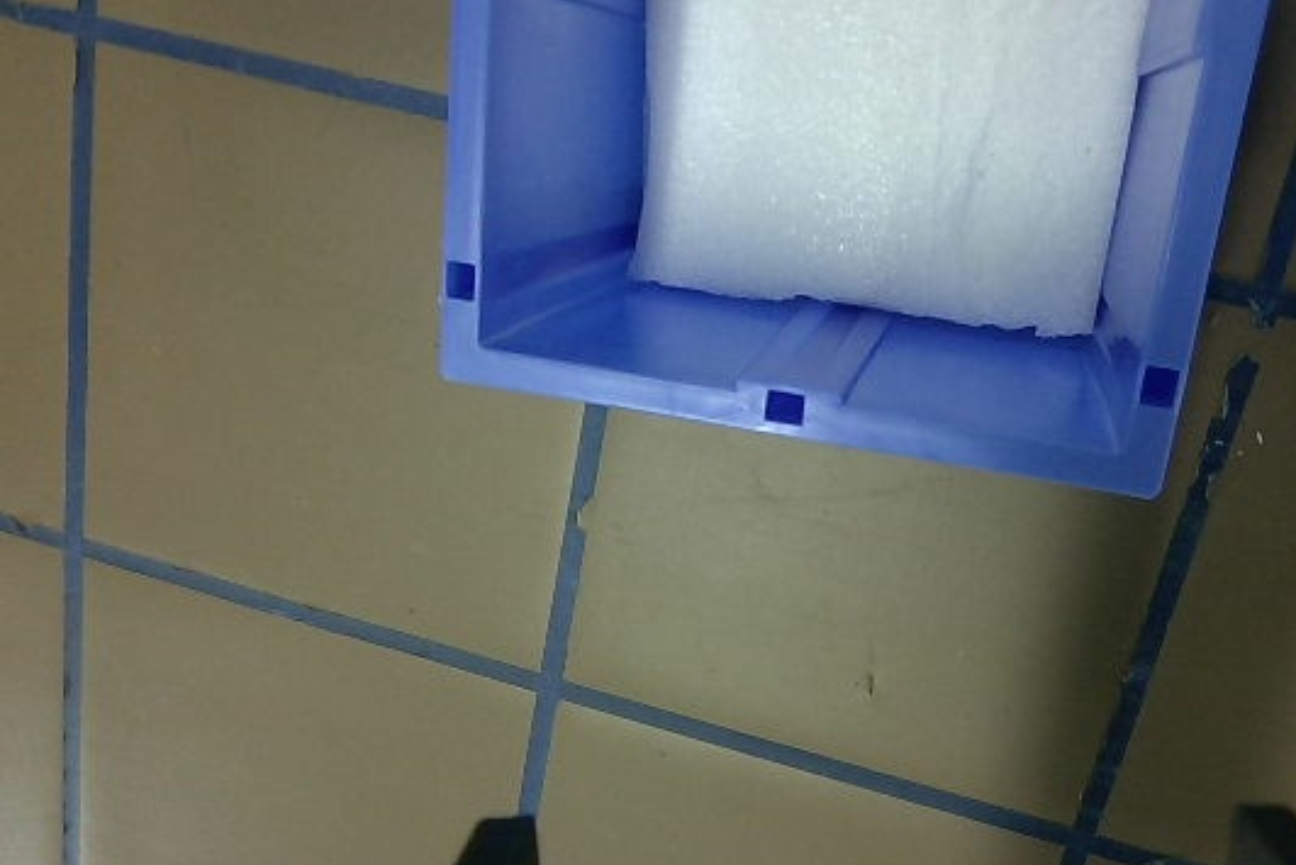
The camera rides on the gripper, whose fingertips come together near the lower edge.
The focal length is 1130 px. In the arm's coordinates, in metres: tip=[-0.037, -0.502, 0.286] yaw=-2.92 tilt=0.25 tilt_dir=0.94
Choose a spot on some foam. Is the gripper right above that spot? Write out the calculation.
Foam: at (895, 28)
Going straight down, the gripper lands at: (956, 385)
Offset right in the picture ≈ -0.024 m
Offset up in the picture ≈ 0.129 m
Picture right, in the arm's axes = (cos(yaw), sin(yaw)) = (cos(-2.92), sin(-2.92)) = (-0.976, -0.220)
Picture up, in the arm's axes = (-sin(yaw), cos(yaw)) = (0.220, -0.976)
Move = offset right × picture right + offset up × picture up = -0.024 × (-0.976, -0.220) + 0.129 × (0.220, -0.976) = (0.052, -0.121) m
Target = tip + move = (-0.037, -0.502) + (0.052, -0.121) = (0.015, -0.623) m
Distance to move = √(0.052² + (-0.121)²) = 0.132 m
Lined up (within 0.02 m)? 0.132 ≥ 0.02, so no
